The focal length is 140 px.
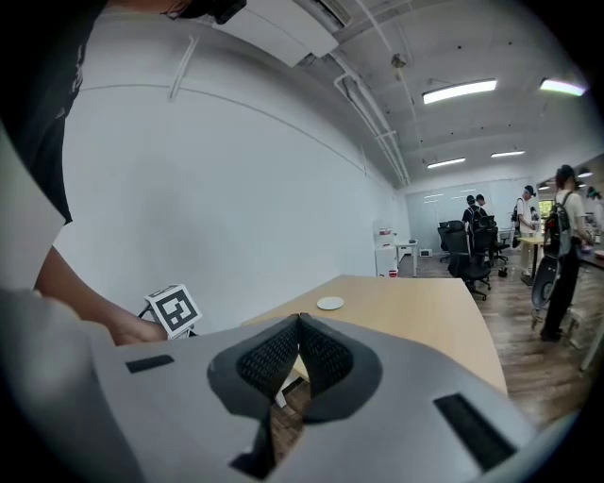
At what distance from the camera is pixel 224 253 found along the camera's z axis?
24.42 inches

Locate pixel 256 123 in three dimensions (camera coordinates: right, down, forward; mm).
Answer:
(-304, -793, 765)

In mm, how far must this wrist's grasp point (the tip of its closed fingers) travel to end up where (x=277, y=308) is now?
777

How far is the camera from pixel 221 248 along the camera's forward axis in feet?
2.01

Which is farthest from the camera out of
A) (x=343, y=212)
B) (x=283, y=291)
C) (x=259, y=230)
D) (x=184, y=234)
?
(x=343, y=212)

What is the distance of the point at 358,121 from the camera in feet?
7.02

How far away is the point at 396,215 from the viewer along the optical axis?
3866mm

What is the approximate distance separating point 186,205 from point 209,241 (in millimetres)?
189

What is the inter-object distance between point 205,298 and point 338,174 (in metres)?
1.59

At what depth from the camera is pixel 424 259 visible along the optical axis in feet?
11.80

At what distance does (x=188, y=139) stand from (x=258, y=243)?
65.1cm

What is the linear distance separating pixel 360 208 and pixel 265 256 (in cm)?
152.7

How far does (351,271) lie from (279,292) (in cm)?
95.2

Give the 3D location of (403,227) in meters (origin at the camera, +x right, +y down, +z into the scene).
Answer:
(3.565, -0.499, 4.390)

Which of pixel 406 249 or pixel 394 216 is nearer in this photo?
pixel 394 216

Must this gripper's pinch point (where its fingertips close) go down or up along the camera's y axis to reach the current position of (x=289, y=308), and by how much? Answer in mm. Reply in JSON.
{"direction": "down", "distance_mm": 328}

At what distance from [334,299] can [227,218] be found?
2.401ft

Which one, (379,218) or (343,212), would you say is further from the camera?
(379,218)

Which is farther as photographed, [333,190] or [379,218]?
[379,218]

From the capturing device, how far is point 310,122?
118.4 cm

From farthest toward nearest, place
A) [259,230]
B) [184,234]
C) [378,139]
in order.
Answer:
1. [378,139]
2. [259,230]
3. [184,234]

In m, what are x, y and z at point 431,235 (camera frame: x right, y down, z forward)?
(4.333, -0.222, 3.797)

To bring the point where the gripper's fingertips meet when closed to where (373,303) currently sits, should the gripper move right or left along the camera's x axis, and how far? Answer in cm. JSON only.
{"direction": "right", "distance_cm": 38.9}

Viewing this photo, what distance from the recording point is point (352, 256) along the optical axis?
1535 mm

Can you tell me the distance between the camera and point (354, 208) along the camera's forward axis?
1.66 meters

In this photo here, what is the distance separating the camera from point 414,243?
256.9cm

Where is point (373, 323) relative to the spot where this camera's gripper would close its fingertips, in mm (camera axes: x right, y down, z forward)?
(307, 289, 411)
